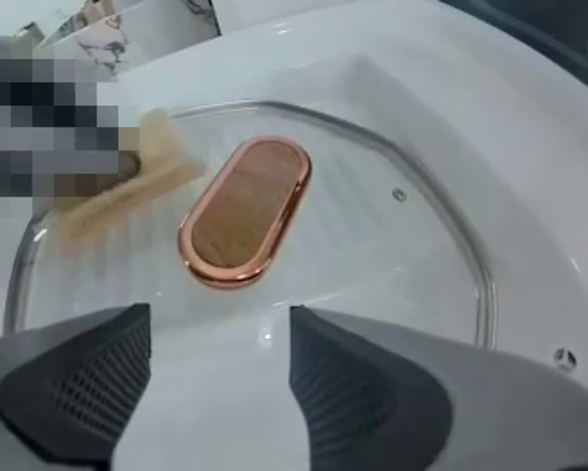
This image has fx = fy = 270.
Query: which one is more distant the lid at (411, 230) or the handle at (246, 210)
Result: the lid
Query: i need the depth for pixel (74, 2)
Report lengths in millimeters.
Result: roughly 1815 millimeters
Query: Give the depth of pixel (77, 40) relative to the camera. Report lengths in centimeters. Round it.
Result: roughly 35 centimeters
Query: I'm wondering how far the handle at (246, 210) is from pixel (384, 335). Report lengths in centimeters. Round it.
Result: roughly 6 centimeters
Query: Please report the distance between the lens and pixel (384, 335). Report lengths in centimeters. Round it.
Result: roughly 8 centimeters
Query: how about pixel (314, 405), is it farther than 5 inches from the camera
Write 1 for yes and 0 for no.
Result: 0
